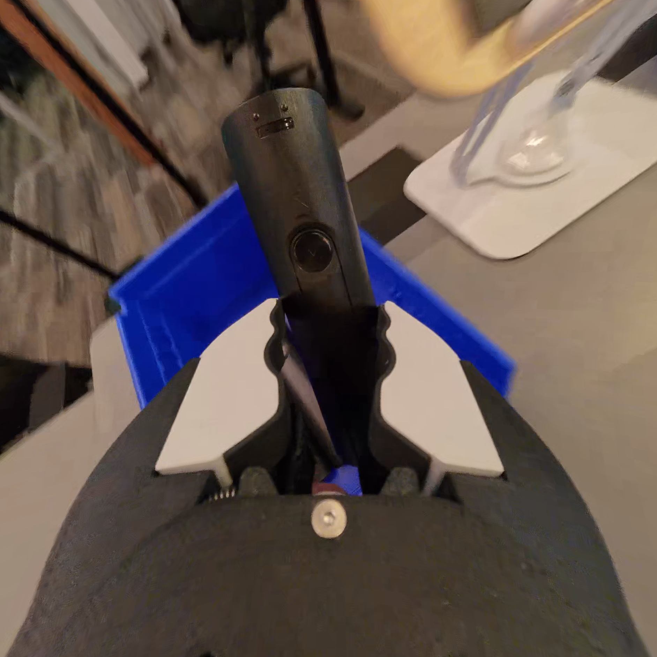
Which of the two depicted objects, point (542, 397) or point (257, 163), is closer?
point (257, 163)

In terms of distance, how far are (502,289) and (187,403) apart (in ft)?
0.927

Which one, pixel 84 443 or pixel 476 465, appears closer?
pixel 476 465

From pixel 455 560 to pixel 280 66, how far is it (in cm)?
289.0

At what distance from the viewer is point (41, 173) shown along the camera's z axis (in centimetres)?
274.5

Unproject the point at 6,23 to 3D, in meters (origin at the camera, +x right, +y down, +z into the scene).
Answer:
(-1.584, -1.500, 1.369)

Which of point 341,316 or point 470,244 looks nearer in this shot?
point 341,316

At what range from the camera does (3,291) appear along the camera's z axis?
2110 millimetres

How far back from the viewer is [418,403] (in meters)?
0.076

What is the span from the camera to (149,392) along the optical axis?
0.748 feet

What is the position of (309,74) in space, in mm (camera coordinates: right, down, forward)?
(-126, -1671, 1829)

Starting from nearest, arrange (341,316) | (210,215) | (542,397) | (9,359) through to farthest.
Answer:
(341,316) < (542,397) < (210,215) < (9,359)

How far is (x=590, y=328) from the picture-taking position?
0.760 feet

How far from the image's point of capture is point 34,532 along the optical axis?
387 mm

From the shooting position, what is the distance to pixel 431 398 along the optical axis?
0.077m

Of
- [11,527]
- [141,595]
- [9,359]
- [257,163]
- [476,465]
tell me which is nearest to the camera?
[141,595]

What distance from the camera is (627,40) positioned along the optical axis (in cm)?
32.0

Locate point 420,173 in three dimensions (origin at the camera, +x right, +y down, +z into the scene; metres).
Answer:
(0.111, -0.189, 0.339)

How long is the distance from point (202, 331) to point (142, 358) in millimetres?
113

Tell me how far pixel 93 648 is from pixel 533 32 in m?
0.254

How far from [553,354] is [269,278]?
0.995ft

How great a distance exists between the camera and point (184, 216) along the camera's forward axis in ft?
5.746
